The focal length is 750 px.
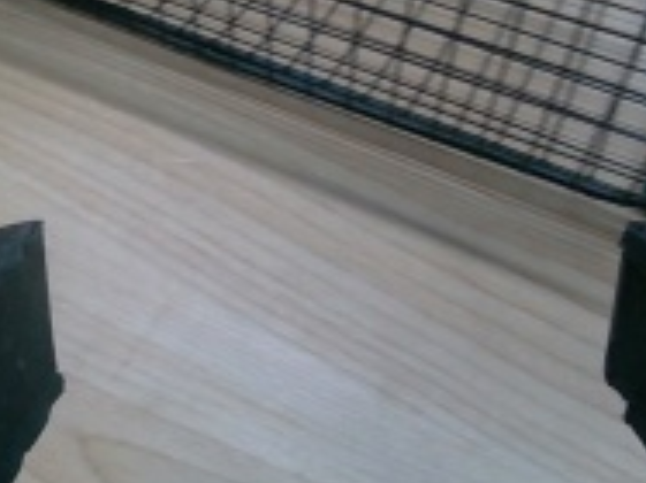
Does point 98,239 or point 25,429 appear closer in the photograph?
point 25,429

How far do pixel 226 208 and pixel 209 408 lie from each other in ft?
0.189

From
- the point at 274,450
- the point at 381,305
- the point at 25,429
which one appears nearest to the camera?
the point at 25,429

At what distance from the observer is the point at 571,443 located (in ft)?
0.571

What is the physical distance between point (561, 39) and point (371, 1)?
0.205ft

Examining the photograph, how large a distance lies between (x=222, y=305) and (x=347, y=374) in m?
0.036

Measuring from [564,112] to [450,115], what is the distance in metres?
0.032

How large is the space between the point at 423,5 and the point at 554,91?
0.054 metres

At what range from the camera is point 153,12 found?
248 mm

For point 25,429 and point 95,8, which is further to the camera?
point 95,8

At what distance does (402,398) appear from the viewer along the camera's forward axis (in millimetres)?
179

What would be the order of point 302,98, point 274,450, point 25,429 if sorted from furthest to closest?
point 302,98 > point 274,450 > point 25,429

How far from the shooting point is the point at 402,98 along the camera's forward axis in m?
0.227

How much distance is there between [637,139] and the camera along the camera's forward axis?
0.221 m

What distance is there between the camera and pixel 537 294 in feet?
0.639

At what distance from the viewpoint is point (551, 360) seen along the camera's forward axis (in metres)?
0.185

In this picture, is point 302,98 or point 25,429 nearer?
point 25,429

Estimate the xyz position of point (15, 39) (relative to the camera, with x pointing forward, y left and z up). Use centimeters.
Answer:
(24.3, 10.3, 6.8)

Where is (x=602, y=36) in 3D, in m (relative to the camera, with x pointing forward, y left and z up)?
(0.244, -0.089, 0.066)

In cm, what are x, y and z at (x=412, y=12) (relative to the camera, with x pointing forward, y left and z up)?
(24.8, -2.9, 7.6)

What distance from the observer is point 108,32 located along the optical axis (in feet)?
0.806

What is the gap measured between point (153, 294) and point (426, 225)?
2.95 inches

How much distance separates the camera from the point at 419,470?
17.0cm
